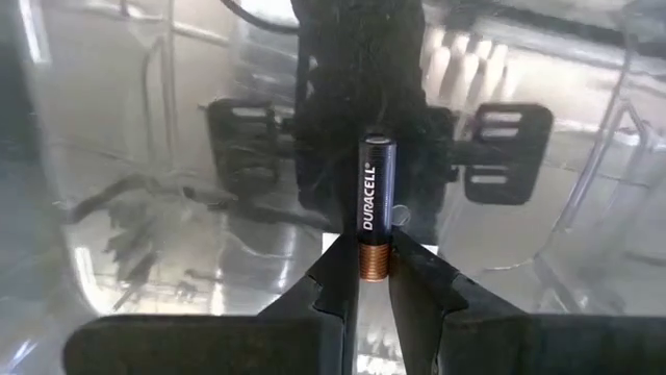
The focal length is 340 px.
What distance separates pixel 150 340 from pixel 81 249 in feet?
0.378

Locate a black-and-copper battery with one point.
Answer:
(377, 206)

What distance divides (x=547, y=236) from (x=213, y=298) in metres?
0.120

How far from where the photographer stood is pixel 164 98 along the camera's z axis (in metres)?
0.100

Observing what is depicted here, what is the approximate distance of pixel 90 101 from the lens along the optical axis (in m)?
0.102

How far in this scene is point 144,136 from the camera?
0.105m

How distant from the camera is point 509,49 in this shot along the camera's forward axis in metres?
0.088

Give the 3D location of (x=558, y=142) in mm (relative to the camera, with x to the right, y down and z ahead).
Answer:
(64, -14, 97)

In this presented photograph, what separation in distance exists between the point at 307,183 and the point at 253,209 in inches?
0.83

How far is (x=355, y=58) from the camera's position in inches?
3.60

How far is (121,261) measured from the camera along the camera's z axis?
0.125 metres

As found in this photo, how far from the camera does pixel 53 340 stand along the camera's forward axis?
0.145 m

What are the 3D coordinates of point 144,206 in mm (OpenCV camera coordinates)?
(-66, 5, 115)

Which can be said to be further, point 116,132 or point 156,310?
point 156,310

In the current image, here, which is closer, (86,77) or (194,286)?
(86,77)

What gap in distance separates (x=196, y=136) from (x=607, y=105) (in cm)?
11.9

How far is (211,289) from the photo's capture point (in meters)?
0.127

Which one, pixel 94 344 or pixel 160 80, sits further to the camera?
pixel 160 80
